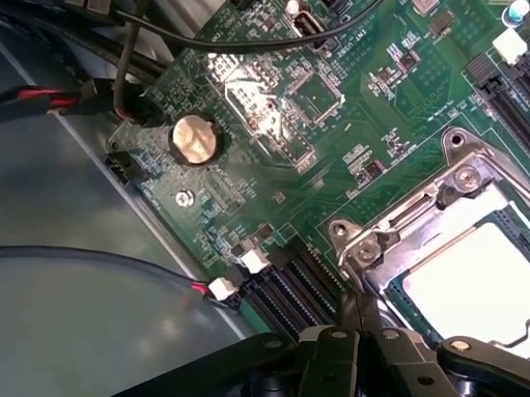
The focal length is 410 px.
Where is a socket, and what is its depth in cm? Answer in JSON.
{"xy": [449, 192], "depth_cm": 14.5}
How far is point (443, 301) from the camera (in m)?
0.152
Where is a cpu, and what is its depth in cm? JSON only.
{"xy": [480, 278], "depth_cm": 14.7}
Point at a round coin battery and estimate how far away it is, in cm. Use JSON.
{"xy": [195, 138], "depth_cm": 16.6}
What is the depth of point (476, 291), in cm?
14.8
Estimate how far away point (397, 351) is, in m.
0.102
